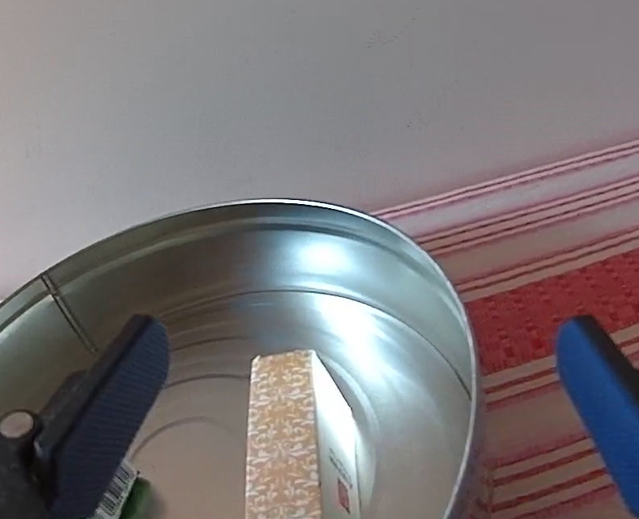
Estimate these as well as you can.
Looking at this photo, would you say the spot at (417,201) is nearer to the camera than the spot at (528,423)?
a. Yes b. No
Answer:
b
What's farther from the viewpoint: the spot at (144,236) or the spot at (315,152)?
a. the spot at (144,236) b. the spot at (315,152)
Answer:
b
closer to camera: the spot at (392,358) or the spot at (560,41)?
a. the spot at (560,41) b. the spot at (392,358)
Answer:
b
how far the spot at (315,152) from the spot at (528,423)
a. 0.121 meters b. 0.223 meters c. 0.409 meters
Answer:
b
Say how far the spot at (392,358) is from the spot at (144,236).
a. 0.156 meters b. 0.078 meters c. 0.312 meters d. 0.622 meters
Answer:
a
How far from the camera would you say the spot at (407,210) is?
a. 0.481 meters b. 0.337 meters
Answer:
b
